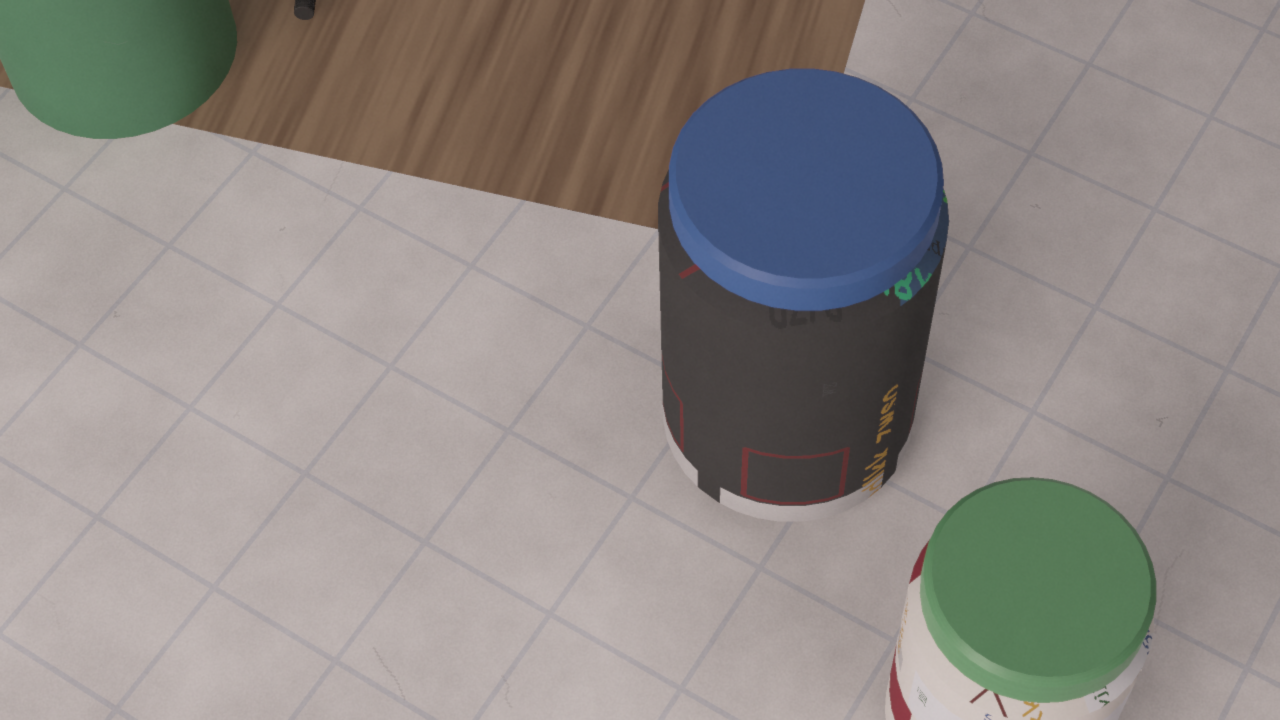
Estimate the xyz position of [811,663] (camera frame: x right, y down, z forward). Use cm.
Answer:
(5.5, 9.7, 64.7)

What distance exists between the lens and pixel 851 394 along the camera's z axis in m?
0.602

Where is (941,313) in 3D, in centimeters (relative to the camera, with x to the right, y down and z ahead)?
(10.6, -1.6, 71.5)

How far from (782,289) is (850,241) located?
2.4 centimetres

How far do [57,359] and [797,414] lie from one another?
274 mm

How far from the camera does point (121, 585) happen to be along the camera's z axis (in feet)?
2.187

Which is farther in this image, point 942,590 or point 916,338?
point 916,338

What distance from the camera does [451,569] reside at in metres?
0.667

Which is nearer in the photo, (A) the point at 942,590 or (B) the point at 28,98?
(A) the point at 942,590

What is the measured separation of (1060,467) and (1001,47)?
0.602 feet

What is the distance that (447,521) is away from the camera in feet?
2.219

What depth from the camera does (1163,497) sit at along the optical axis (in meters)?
0.675

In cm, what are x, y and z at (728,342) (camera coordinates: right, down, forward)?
(2.6, -0.5, 58.5)

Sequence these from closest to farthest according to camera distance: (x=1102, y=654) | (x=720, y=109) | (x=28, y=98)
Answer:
(x=1102, y=654) → (x=720, y=109) → (x=28, y=98)

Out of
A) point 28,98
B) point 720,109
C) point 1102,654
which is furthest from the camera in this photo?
point 28,98

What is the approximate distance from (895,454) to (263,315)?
0.230 metres

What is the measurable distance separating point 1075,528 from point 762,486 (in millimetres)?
124

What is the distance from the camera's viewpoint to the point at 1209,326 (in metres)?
0.710

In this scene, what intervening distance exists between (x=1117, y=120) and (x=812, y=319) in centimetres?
24.4

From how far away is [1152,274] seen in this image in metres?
0.722

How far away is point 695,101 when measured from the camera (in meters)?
0.768

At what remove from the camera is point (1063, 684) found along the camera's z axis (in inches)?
20.93
